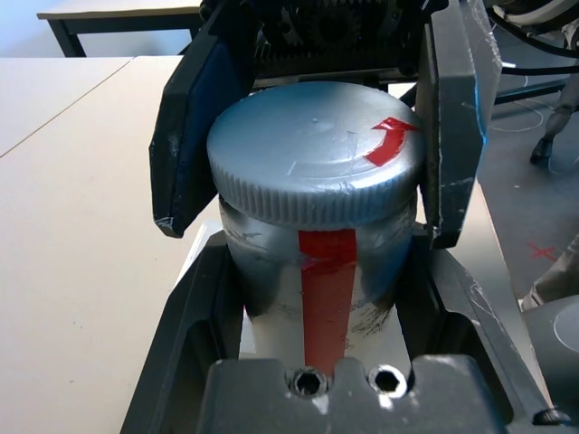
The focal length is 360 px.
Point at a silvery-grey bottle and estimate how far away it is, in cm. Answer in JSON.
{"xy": [317, 162], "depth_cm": 7.6}
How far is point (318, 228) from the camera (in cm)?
7.4
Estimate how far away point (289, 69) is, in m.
0.140
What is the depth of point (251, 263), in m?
0.090
